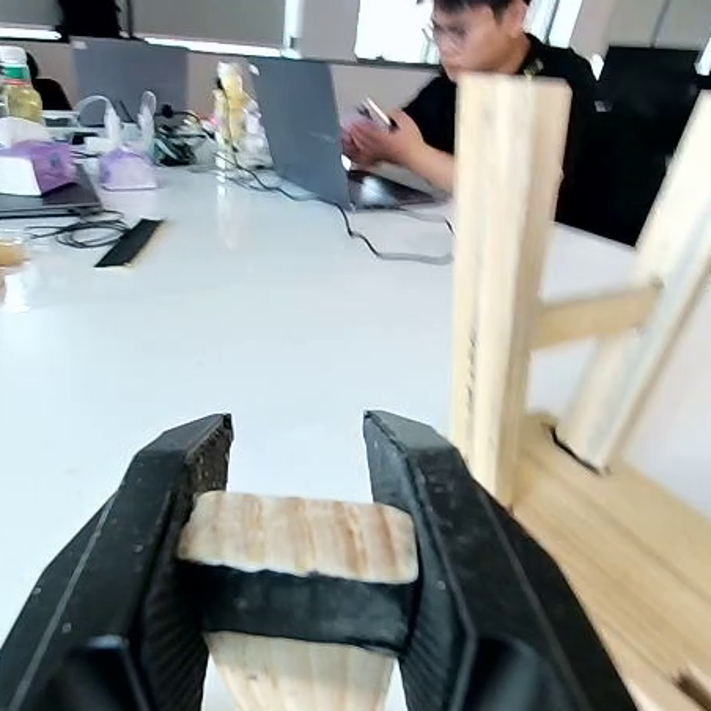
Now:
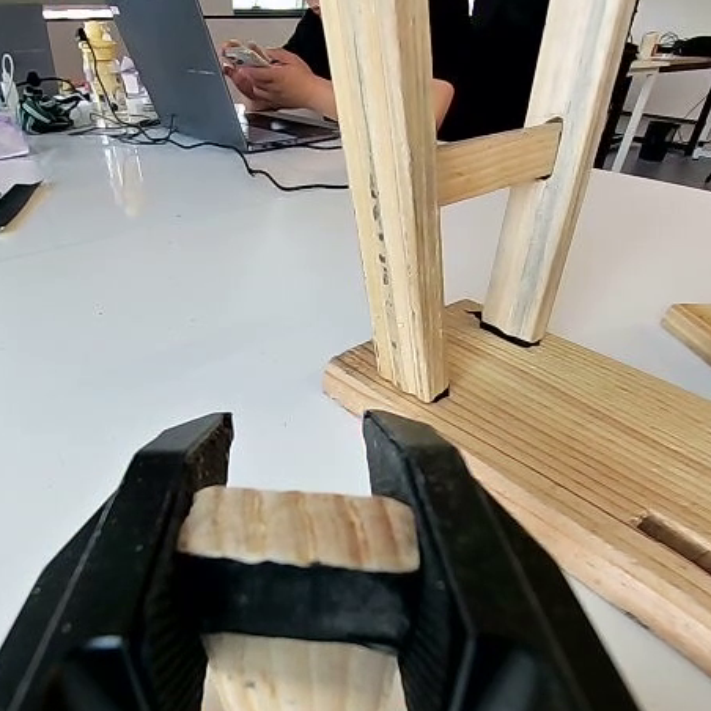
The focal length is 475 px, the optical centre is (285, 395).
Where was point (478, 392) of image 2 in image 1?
[542, 513]
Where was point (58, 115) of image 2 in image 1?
[185, 152]
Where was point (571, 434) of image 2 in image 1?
[627, 574]
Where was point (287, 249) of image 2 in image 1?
[375, 321]
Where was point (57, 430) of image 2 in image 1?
hidden
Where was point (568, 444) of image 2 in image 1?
[622, 584]
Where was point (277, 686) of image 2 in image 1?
moved
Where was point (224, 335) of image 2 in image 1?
[308, 402]
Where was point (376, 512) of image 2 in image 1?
on the gripper
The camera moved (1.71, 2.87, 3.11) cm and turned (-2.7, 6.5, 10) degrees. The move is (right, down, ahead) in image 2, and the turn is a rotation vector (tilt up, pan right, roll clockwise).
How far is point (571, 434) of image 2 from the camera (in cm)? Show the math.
In image 1: (627, 574)
Lens distortion: small
Corrected for the turn = (627, 574) rotated by (2.7, -6.5, -10) degrees = (569, 485)
Parallax in y = 485 - 434 = 51 px
Pixels from centre = 485 - 395 = 90 px
Depth = (focal length * move down - pixels from centre * move ahead) / parallax = (475 * 2.87 - 90 * 3.11) / 51 = (1363.25 - 279.9) / 51 = 1083.35 / 51 = 21.2 cm
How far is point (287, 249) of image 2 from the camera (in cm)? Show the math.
In image 1: (375, 321)
Lens distortion: small
Corrected for the turn = (375, 321) rotated by (2.7, -6.5, -10) degrees = (305, 289)
Parallax in y = 289 - 249 = 40 px
Pixels from centre = 289 - 395 = -106 px
Depth = (focal length * move down - pixels from centre * move ahead) / parallax = (475 * 2.87 - (-106) * 3.11) / 40 = (1363.25 - (-329.66)) / 40 = 1692.91 / 40 = 42.3 cm
